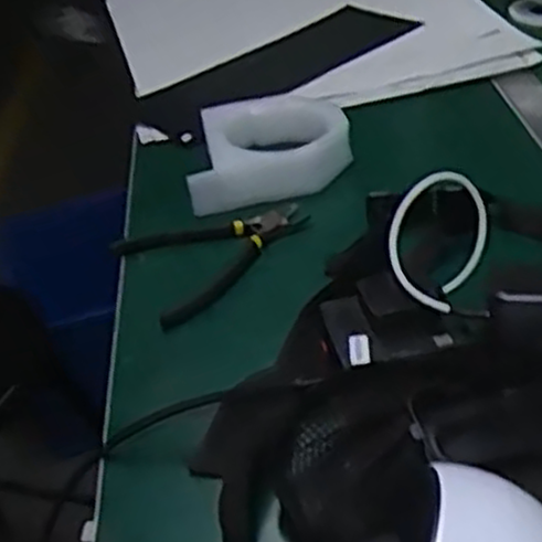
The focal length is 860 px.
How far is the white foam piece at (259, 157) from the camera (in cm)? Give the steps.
Edge pixels: (186, 177), (350, 144)
Physical size across the view ~ 13.7 cm
Size in pixels = sqrt((350 - 186)**2 + (177 - 144)**2) = 167 px
Depth = focal length * physical size / size in pixels = 860 * 13.7 / 167 = 70.6 cm
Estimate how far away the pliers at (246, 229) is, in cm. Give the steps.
Edge pixels: (159, 317), (306, 223)
Physical size across the view ~ 12.7 cm
Size in pixels = sqrt((306 - 159)**2 + (317 - 223)**2) = 174 px
Depth = focal length * physical size / size in pixels = 860 * 12.7 / 174 = 62.8 cm
